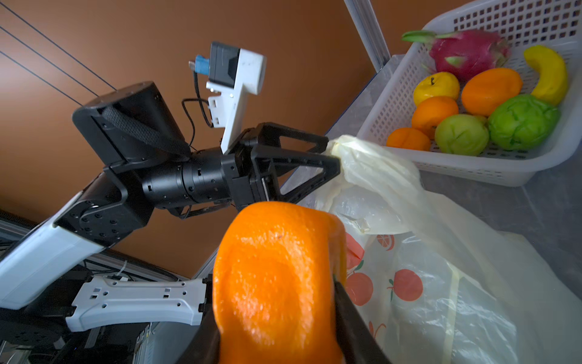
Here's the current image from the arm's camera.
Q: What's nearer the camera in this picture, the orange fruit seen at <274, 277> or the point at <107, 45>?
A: The orange fruit seen at <274, 277>
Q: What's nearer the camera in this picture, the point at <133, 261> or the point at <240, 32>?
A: The point at <240, 32>
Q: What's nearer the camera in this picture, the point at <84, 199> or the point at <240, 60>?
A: The point at <240, 60>
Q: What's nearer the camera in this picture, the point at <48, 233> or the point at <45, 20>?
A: The point at <48, 233>
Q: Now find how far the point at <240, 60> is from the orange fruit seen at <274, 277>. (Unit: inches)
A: 6.7 in
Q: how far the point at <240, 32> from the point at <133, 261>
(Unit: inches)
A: 27.7 in
